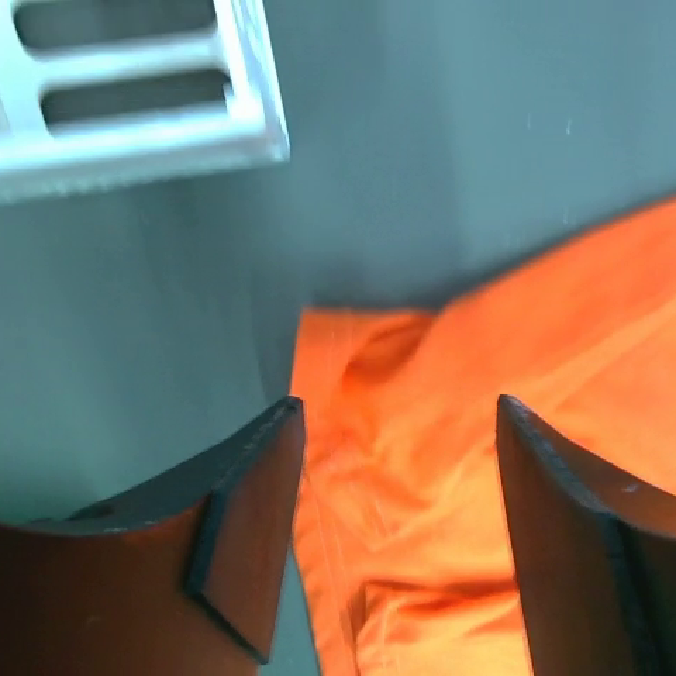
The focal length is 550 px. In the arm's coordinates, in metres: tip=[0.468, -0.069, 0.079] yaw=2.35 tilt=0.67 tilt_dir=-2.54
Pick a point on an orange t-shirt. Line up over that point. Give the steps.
Orange t-shirt: at (671, 338)
Where the gripper would land: (378, 359)
Offset right in the image ≈ 0.117 m
Offset up in the image ≈ 0.004 m
Image right, in the arm's axes = (cos(yaw), sin(yaw)) = (cos(2.35), sin(2.35)) = (-0.703, 0.711)
Image up, in the arm's axes = (-sin(yaw), cos(yaw)) = (-0.711, -0.703)
Move = offset right × image right + offset up × image up = 0.117 × (-0.703, 0.711) + 0.004 × (-0.711, -0.703) = (-0.085, 0.080) m
New position = tip + move = (0.468, -0.069) + (-0.085, 0.080) = (0.383, 0.011) m
Length of the move = √((-0.085)² + 0.080²) = 0.117 m
Lined up to begin with (within 0.02 m)? 0.117 ≥ 0.02, so no
